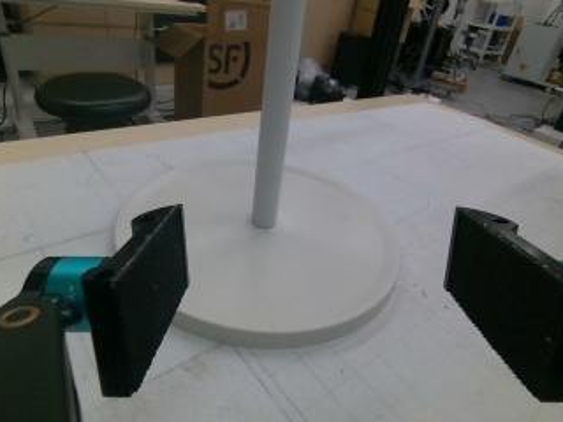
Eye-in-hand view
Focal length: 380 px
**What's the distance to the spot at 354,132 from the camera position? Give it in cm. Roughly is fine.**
Roughly 52 centimeters.

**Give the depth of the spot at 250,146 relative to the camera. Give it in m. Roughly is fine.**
0.44 meters.

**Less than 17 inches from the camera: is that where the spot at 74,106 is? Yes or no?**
no

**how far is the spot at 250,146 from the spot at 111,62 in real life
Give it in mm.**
The distance is about 1762 millimeters.

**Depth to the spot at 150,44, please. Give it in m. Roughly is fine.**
Maybe 1.81 meters.

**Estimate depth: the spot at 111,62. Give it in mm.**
The spot at 111,62 sits about 1863 millimeters away.

